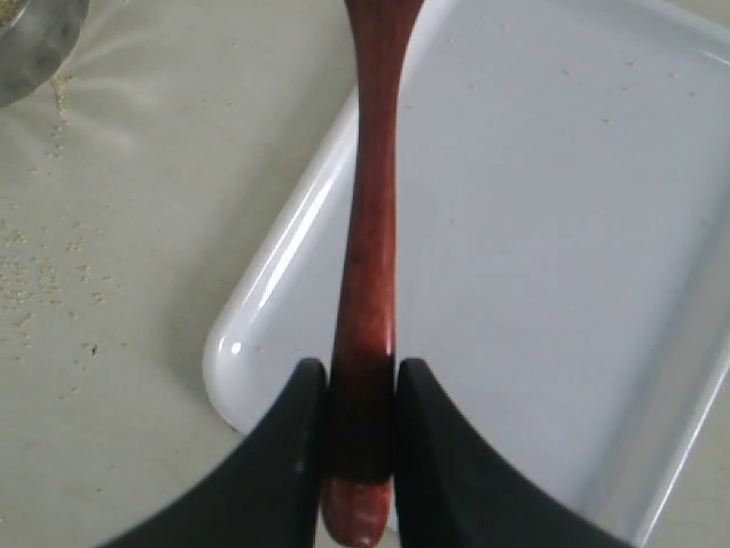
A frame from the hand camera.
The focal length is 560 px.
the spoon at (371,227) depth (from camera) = 11 cm
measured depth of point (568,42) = 27 cm
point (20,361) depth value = 27 cm
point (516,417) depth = 25 cm
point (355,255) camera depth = 11 cm
